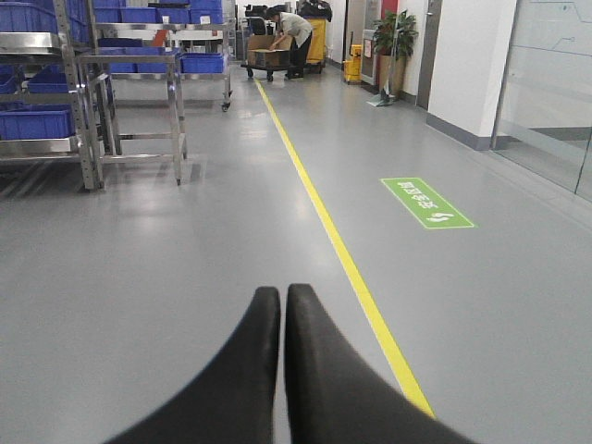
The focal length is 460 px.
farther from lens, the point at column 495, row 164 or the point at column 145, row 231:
The point at column 495, row 164.
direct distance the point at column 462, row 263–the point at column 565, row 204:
1.07 meters.
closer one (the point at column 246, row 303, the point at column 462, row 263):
The point at column 246, row 303.
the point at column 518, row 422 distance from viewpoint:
1.23 meters.
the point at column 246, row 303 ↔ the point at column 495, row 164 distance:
2.42 meters.
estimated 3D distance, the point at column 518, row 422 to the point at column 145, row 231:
1.73 meters.
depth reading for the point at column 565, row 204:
2.64 meters.
